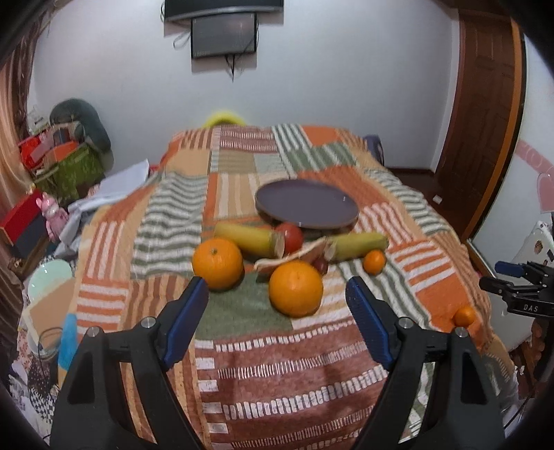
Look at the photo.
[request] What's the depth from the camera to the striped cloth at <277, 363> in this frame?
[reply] 0.175 metres from the camera.
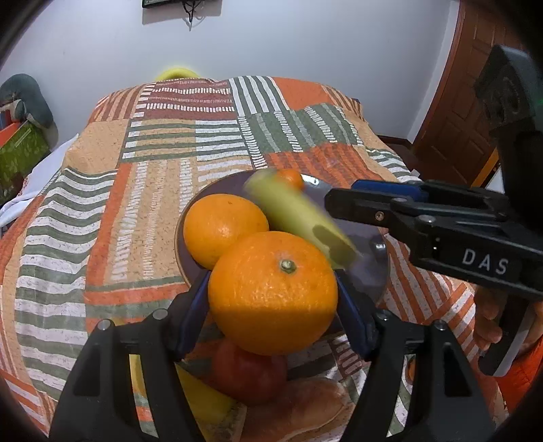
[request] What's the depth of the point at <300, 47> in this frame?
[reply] 0.911 metres from the camera.
